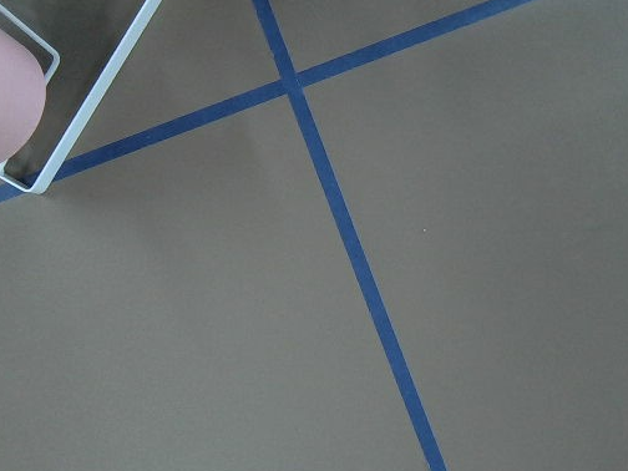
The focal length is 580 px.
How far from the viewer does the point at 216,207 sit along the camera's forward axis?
0.364 m

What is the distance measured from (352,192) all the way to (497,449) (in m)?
0.185

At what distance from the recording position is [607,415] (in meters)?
0.353

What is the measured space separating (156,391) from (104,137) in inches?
6.34

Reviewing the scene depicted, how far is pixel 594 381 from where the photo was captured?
35.3cm

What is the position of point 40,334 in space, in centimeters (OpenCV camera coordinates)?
(-16.9, 6.2, 36.8)

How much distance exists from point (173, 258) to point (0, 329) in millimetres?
116

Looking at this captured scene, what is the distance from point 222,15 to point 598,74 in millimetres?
237

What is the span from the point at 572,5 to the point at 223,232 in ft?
0.851

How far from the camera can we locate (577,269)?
0.354 meters

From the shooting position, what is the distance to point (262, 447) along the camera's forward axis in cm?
36.2

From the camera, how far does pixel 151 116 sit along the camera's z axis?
1.201 ft

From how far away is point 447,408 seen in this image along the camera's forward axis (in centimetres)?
35.7

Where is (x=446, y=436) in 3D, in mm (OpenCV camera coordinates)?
(83, 126, 357)

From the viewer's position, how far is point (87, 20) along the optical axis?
0.367 m

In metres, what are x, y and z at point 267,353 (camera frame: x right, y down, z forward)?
(-0.029, 0.073, 0.362)

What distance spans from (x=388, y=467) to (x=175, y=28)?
11.97 inches

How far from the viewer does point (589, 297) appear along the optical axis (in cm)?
35.4
